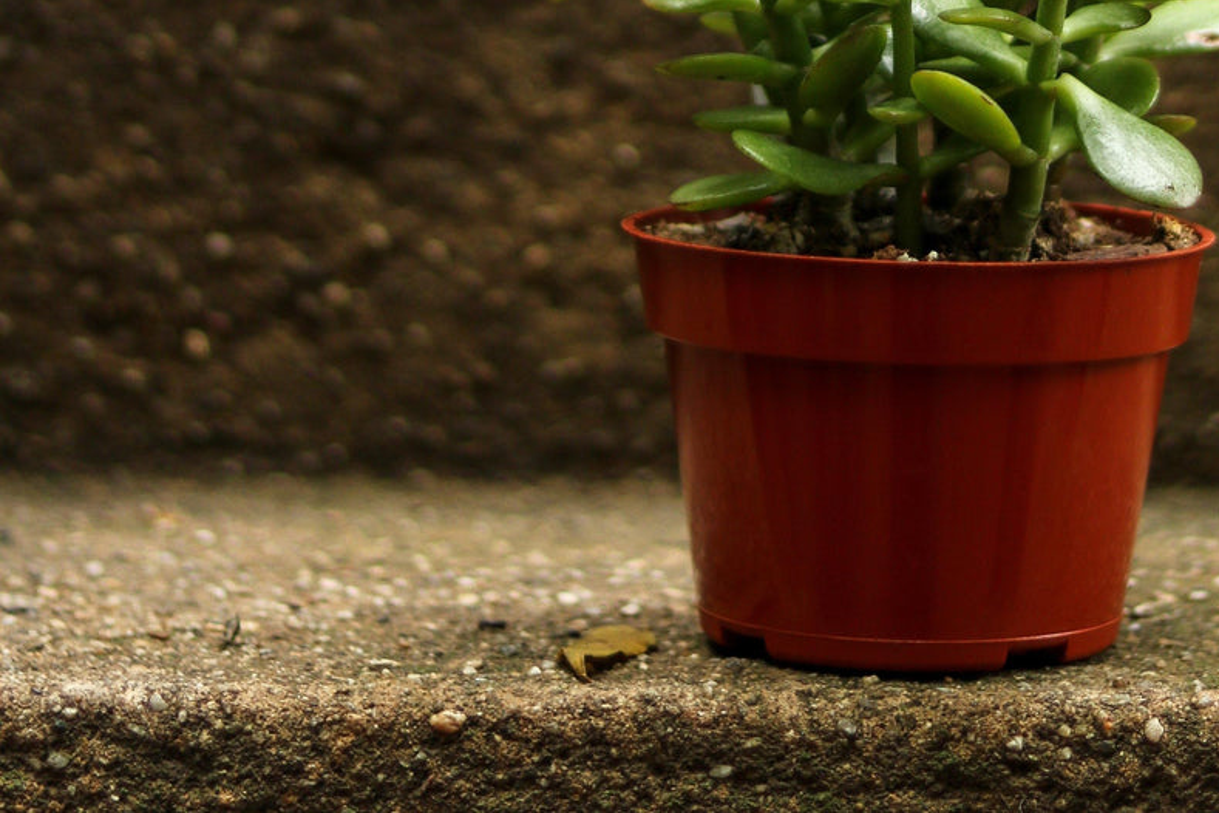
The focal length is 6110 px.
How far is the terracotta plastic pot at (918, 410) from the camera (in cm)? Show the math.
Edge pixels: (630, 241), (1214, 241)
Physical size ~ 10.3 cm
Size in the image = 1214 - 630 = 584 px
Distance from the camera = focal length * physical size / size in the image = 6110 * 10.3 / 584 = 107.8 cm
